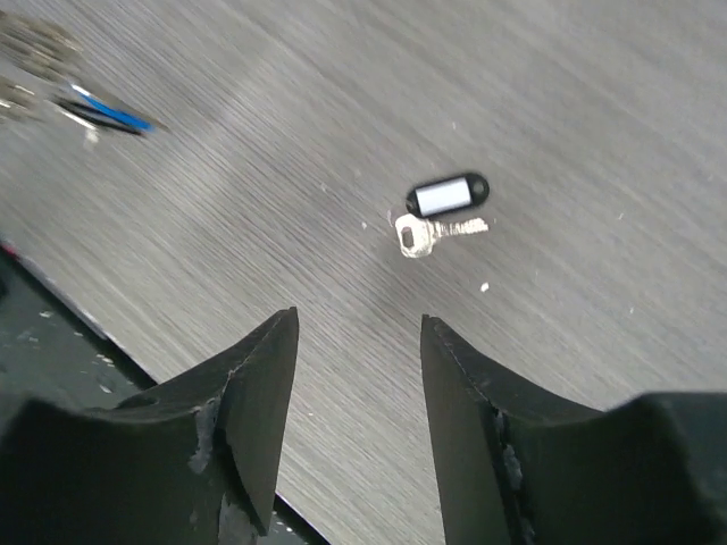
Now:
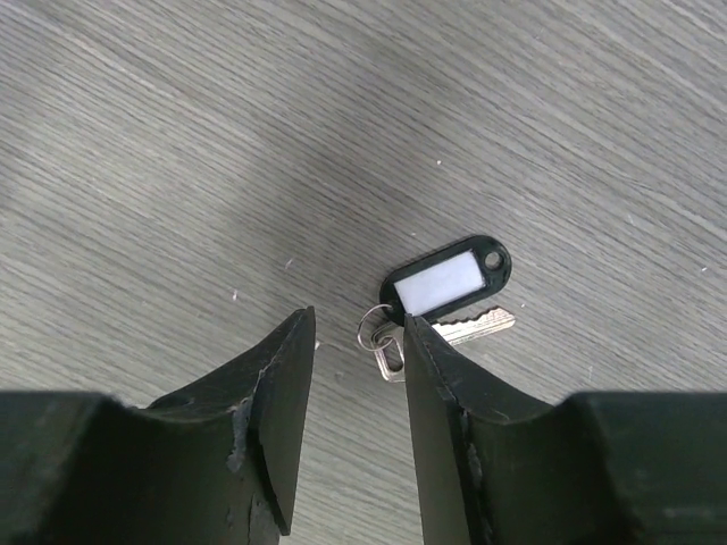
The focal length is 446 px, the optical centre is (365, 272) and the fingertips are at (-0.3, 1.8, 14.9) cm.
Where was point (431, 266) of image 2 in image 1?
[439, 185]
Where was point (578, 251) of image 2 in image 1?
[534, 192]
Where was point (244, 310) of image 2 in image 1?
[327, 197]
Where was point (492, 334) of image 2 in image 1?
[473, 237]
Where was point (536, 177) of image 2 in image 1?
[512, 143]
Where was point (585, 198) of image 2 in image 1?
[542, 159]
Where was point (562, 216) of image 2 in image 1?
[526, 168]
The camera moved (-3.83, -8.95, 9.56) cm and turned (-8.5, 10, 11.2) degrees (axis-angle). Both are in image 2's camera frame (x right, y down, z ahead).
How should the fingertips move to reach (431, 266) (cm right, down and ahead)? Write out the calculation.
Match in image 1: (439, 185)
Lens distortion: small
With the camera's turn undone = (439, 185) rotated by (8.5, -10, -11.2) degrees = (337, 110)
Shift in y = 110 − 266 = -156 px
Pixels from centre = 110 − 272 = -162 px
Depth = (focal length × move down − pixels from centre × move ahead) ÷ shift = (446 × (-8.95) − (-162) × 9.56) ÷ (-156) = (-3991.7 − (-1548.72)) ÷ (-156) = -2442.98 ÷ (-156) = 15.7 cm
Right of the camera = (x − centre x) × depth ÷ focal length = (431 − 365) × 15.7 ÷ 446 = 2.3 cm
Down from the camera = (y − centre y) × depth ÷ focal length = (266 − 272) × 15.7 ÷ 446 = -0.2 cm
Offset = (right, down, depth) − fingertips = (2.3, -0.2, 15.7) − (-0.3, 1.8, 14.9) = (2.6, -2.0, 0.8) cm
Between the fingers? no
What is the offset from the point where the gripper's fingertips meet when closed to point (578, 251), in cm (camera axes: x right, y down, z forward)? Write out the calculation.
Match in image 1: (534, 192)
Lens distortion: small
With the camera's turn undone = (534, 192) rotated by (8.5, -10, -11.2) degrees = (430, 103)
Shift in x = 430 − 578 = -148 px
Pixels from centre = 430 − 365 = 65 px
Depth = (focal length × move right − pixels from centre × move ahead) ÷ shift = (446 × (-3.83) − 65 × 9.56) ÷ (-148) = (-1708.18 − 621.4) ÷ (-148) = -2329.58 ÷ (-148) = 15.7 cm
Right of the camera = (x − centre x) × depth ÷ focal length = (578 − 365) × 15.7 ÷ 446 = 7.5 cm
Down from the camera = (y − centre y) × depth ÷ focal length = (251 − 272) × 15.7 ÷ 446 = -0.7 cm
Offset = (right, down, depth) − fingertips = (7.5, -0.7, 15.7) − (-0.3, 1.8, 14.9) = (7.8, -2.5, 0.8) cm
Between the fingers? no
